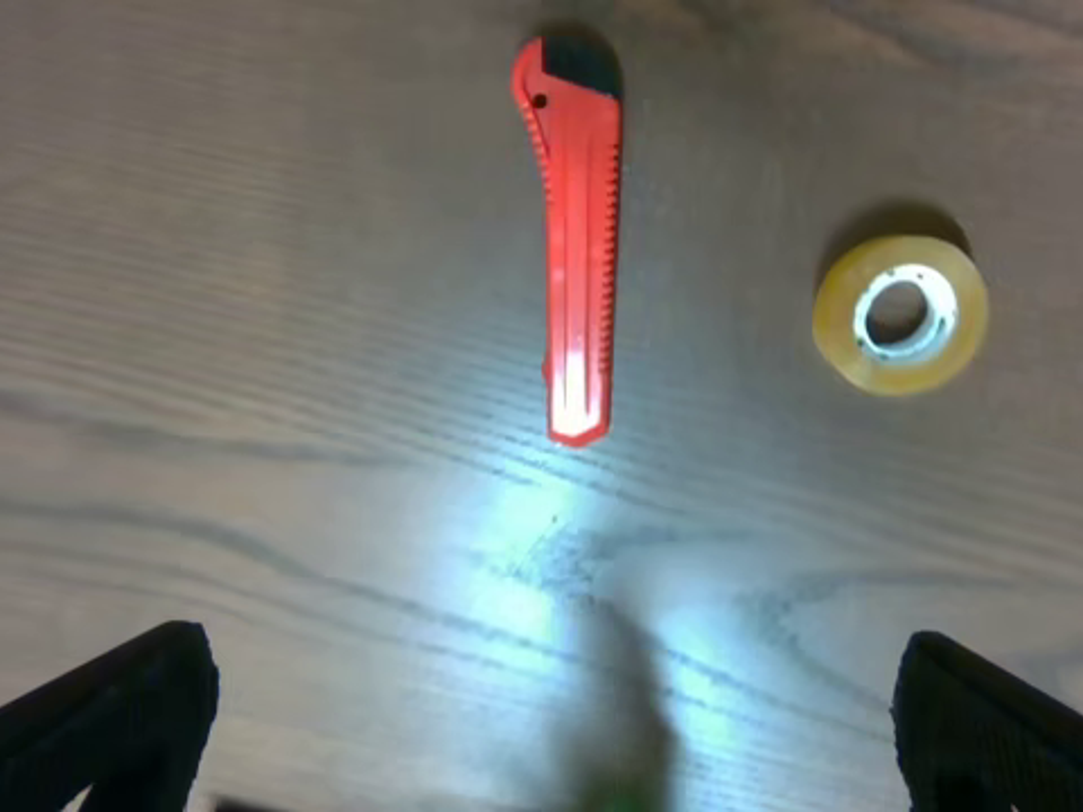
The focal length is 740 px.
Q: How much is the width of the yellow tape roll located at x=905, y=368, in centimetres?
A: 5.7
